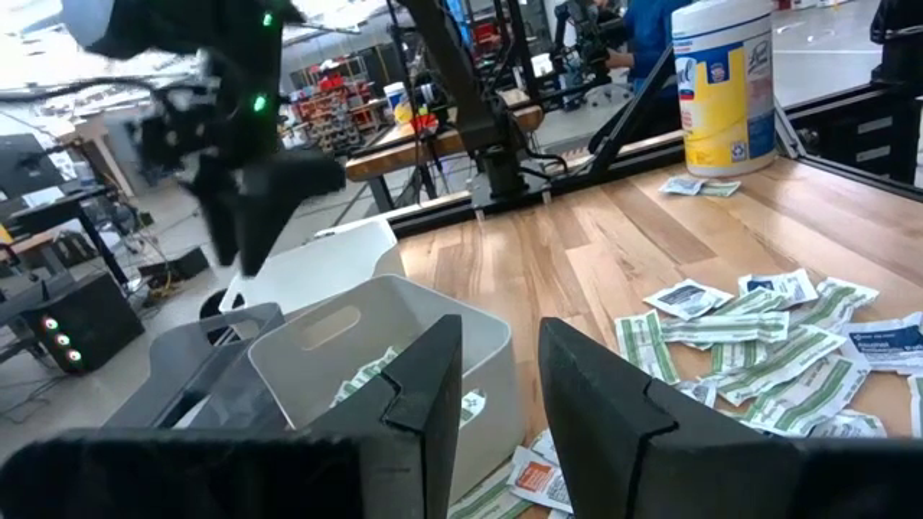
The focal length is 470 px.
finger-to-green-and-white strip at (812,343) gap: 28.1 cm
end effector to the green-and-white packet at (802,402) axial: 12.0 cm
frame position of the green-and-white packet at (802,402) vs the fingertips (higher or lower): lower
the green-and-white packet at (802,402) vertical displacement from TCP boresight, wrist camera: 10.5 cm down
